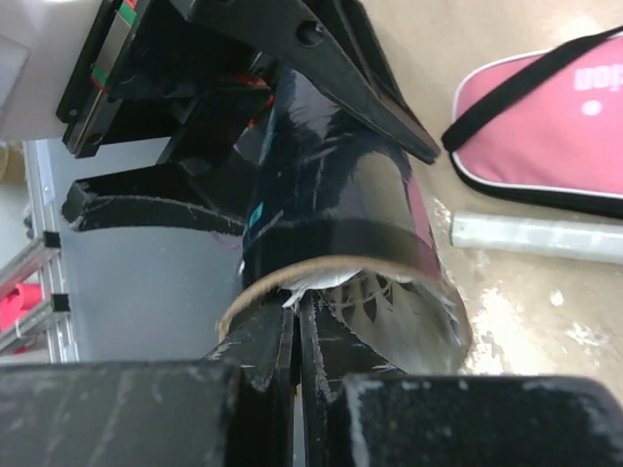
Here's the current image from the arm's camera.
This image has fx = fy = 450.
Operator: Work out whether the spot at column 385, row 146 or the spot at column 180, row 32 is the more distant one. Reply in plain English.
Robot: Probably the spot at column 385, row 146.
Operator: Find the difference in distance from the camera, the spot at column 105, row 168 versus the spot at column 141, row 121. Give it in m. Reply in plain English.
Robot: 0.483 m more distance.
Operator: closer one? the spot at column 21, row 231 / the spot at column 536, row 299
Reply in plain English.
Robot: Going with the spot at column 536, row 299.
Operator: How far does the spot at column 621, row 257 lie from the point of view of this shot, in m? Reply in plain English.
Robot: Roughly 0.297 m.
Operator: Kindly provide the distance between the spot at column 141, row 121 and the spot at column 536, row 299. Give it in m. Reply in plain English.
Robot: I get 0.298 m.
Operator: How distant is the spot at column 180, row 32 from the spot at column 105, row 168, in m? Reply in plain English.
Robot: Estimated: 0.586 m.
